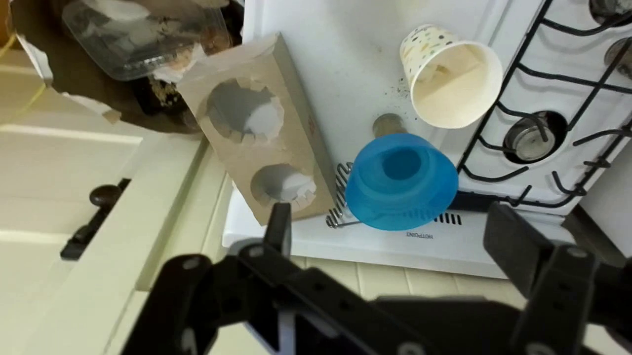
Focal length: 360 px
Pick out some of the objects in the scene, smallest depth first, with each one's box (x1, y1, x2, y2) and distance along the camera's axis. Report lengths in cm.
spotted paper cup: [399, 25, 503, 129]; 41.0 cm
blue plastic cup: [345, 134, 458, 231]; 43.1 cm
cardboard box with holes: [178, 34, 335, 225]; 45.6 cm
white gas stove: [244, 0, 632, 277]; 55.7 cm
clear plastic container: [62, 0, 231, 81]; 62.3 cm

